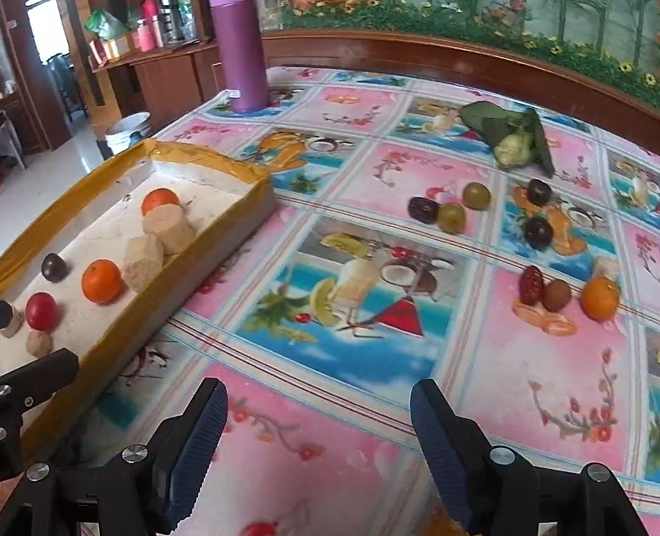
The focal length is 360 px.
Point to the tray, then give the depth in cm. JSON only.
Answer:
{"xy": [225, 238], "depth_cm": 24.8}

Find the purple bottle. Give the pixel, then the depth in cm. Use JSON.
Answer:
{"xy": [241, 40], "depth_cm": 40.6}

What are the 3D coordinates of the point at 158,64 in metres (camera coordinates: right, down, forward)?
(-0.759, -0.941, 1.283)

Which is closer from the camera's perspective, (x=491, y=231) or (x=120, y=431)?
(x=120, y=431)

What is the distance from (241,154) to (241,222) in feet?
0.529

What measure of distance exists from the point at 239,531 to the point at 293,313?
0.136 metres

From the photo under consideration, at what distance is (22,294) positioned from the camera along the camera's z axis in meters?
0.248

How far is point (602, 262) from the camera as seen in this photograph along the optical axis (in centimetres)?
22.2

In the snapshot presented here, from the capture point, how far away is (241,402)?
184 millimetres

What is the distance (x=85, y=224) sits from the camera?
30.3cm

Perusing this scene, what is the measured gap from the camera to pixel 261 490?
0.149m

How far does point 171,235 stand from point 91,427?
155 mm

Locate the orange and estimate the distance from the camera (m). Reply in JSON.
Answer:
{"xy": [599, 298], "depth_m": 0.195}

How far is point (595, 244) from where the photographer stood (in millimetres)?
262

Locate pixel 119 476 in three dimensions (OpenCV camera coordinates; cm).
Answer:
(-4.7, 4.6, 5.9)

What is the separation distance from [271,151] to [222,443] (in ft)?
1.026

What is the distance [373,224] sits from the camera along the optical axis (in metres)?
0.282

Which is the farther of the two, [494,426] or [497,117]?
[497,117]

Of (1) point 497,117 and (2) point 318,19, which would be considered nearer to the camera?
(1) point 497,117

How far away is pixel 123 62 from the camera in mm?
1344
